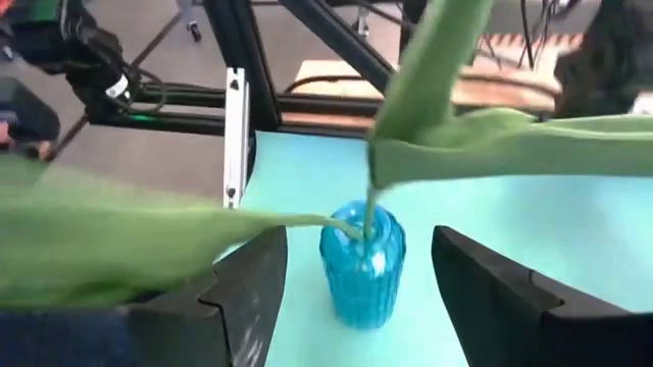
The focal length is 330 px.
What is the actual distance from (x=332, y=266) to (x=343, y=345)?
0.362 ft

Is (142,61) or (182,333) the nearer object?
(182,333)

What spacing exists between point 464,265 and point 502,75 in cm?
44.1

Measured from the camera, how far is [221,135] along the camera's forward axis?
420 millimetres

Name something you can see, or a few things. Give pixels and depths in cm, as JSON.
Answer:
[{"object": "thin green stem", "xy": [347, 226], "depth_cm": 18.3}, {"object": "ribbed blue vase", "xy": [363, 270], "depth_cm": 19.1}]

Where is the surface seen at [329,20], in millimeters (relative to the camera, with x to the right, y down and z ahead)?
(-3, -138, 281)

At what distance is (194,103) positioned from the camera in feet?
1.494

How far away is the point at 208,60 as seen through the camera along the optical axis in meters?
1.824

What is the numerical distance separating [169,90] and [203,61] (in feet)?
5.048

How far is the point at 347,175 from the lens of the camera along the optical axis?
14.08 inches

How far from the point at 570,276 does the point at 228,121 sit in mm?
353

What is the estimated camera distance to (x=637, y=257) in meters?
0.286

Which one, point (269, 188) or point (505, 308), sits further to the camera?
point (269, 188)

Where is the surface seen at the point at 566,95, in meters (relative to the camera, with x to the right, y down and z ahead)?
(0.239, -0.090, 0.334)

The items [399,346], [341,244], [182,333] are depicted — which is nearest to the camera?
[182,333]

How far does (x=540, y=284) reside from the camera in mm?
67

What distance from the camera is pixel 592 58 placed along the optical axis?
0.973 ft

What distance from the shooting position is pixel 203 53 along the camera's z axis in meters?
1.872
